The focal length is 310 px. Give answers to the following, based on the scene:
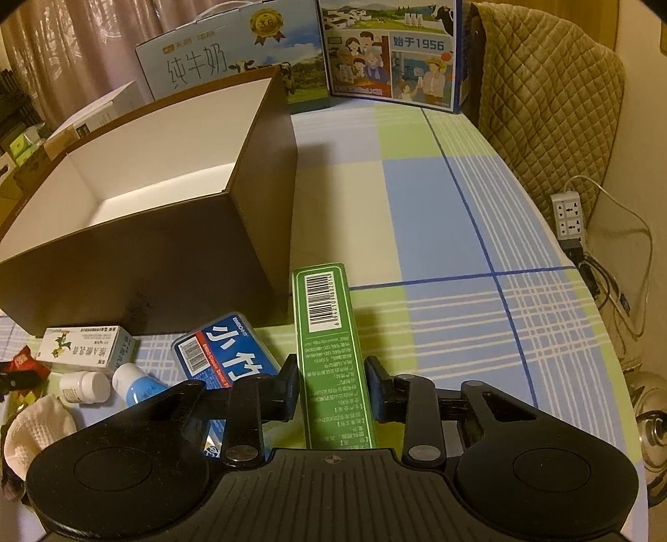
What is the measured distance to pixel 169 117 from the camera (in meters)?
0.30

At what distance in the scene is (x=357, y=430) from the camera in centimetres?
10.9

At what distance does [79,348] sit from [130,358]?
0.178ft

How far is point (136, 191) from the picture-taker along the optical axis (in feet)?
1.23

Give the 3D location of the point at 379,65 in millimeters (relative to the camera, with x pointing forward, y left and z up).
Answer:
(389, -72, 345)

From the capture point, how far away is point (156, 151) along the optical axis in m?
0.33

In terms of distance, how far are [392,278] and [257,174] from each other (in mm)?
126

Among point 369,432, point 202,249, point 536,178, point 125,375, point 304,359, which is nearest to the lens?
point 369,432

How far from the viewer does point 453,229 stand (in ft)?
0.85

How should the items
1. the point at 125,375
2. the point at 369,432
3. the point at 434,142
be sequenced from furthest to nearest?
the point at 434,142
the point at 125,375
the point at 369,432

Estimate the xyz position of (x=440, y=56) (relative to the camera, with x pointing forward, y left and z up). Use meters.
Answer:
(0.330, -0.151, 0.328)

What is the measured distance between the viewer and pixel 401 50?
352mm

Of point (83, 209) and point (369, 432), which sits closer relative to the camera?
point (369, 432)

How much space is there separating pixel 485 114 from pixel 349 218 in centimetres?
41.2

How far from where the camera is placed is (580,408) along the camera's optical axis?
15.0cm

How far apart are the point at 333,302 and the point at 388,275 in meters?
0.10

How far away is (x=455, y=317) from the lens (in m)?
0.21

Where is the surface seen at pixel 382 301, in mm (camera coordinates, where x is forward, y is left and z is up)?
(226, -35, -9)

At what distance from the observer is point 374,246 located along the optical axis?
0.26m

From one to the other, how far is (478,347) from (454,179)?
19.2cm

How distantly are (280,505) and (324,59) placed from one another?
1.660 feet

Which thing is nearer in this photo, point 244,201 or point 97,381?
point 244,201

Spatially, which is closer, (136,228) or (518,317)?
(136,228)
